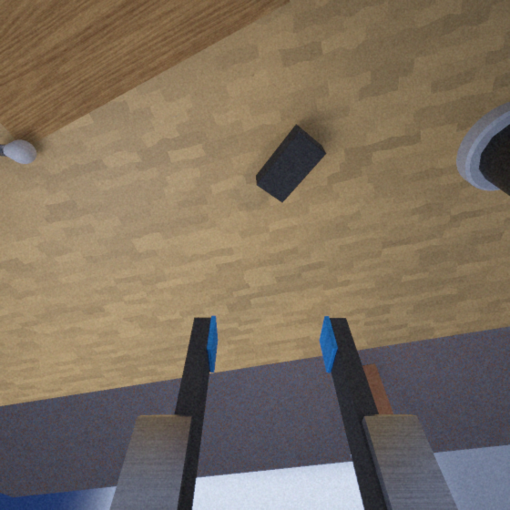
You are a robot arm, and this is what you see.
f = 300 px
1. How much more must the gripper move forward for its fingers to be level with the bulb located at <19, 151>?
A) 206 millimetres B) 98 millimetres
A) 206 millimetres
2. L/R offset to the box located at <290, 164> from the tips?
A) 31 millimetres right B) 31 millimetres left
A) 31 millimetres right
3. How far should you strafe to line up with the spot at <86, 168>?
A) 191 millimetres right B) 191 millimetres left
B) 191 millimetres left
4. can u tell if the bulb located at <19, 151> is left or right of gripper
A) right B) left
B) left
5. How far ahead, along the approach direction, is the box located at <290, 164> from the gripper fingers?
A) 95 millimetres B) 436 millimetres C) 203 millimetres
C) 203 millimetres
